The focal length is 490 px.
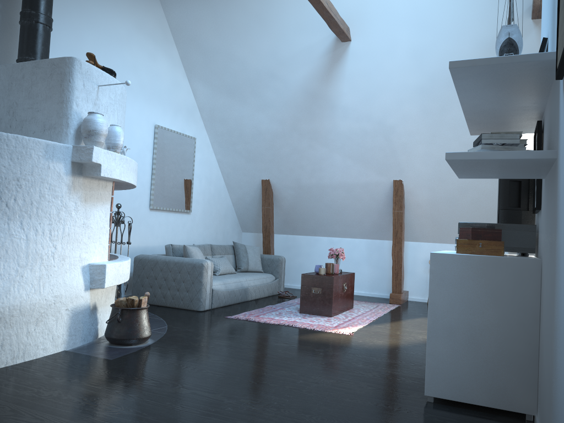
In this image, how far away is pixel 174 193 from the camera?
7281mm

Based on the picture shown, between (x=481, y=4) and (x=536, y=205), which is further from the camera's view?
(x=481, y=4)

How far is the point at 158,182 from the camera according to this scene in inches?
273

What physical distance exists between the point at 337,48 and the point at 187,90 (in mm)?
2494

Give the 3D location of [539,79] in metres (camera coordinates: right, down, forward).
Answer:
(1.29, -0.66, 2.44)

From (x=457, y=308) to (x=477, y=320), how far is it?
0.42 feet

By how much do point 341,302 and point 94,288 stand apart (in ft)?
10.5

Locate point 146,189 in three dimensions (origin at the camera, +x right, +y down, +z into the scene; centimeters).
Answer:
(-187, -30, 677)

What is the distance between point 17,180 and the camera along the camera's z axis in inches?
138

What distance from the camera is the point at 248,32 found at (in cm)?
671

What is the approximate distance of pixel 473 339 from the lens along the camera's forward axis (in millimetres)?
2923

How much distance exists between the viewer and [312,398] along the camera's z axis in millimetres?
2963

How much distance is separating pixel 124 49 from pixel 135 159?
1419 mm

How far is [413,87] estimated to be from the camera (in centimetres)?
636

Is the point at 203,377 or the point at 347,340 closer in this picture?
the point at 203,377

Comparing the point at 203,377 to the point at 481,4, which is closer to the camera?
the point at 203,377

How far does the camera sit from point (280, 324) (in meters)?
5.25

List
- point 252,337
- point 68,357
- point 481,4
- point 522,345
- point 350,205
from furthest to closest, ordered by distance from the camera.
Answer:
point 350,205
point 481,4
point 252,337
point 68,357
point 522,345

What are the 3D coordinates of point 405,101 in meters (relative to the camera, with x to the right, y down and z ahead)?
(1.65, -1.47, 6.51)

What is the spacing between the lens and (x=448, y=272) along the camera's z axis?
301 cm

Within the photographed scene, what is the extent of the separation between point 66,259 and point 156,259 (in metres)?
2.31

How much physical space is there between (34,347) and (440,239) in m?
6.04

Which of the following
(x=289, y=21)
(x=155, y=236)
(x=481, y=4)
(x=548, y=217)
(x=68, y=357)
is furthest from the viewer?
(x=155, y=236)
